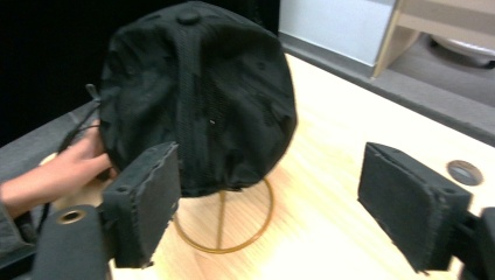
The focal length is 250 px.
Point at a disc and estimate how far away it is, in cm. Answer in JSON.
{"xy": [465, 170], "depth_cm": 40.6}
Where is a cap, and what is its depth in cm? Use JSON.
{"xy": [199, 99], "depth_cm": 16.9}
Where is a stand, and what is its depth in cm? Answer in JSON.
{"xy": [220, 250], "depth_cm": 34.9}
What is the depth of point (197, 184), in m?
0.173
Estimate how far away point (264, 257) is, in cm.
34.0
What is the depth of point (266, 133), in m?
0.213
